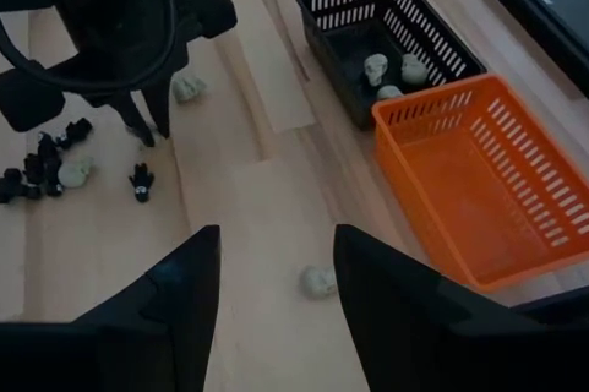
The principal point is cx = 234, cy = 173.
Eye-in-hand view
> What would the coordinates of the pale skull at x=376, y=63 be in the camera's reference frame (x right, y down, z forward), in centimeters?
(13.4, -10.6, 37.9)
